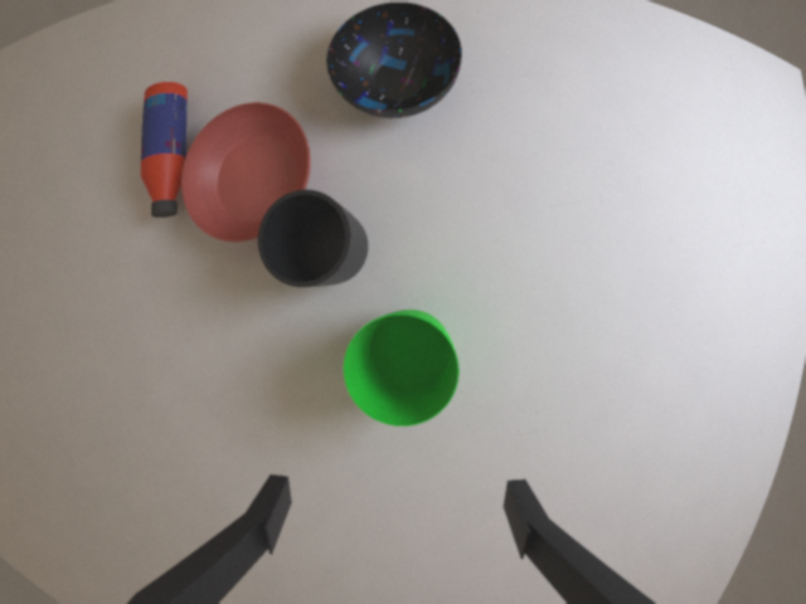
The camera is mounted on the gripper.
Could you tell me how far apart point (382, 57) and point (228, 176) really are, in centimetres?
20.5

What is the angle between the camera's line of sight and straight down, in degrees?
6

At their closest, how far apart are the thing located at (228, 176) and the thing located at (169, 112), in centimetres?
1.4

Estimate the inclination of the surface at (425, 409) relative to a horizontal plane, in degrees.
89

